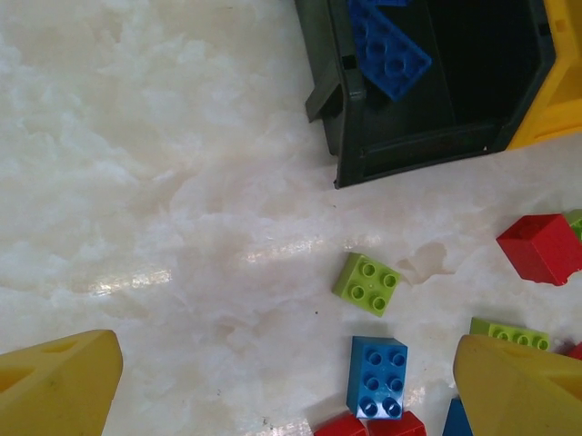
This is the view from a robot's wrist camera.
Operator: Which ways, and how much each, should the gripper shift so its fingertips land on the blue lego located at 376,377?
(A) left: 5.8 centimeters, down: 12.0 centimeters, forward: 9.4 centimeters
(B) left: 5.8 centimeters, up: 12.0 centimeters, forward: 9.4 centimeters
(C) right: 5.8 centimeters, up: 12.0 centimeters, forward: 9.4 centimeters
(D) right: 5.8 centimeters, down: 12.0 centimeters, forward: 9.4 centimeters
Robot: (D) right: 5.8 centimeters, down: 12.0 centimeters, forward: 9.4 centimeters
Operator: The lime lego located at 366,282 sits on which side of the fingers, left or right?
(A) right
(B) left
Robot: (A) right
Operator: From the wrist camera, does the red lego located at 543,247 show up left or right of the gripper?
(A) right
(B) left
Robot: (A) right
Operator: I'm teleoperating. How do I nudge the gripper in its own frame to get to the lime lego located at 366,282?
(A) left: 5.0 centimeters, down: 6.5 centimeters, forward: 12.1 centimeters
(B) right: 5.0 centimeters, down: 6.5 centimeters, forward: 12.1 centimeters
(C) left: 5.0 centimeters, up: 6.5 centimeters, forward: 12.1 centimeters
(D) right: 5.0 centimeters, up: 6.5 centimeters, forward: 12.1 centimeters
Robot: (B) right: 5.0 centimeters, down: 6.5 centimeters, forward: 12.1 centimeters
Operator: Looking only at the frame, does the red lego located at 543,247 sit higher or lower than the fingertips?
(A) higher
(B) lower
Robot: (A) higher
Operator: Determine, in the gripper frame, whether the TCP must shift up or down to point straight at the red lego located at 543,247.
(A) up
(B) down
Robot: (B) down
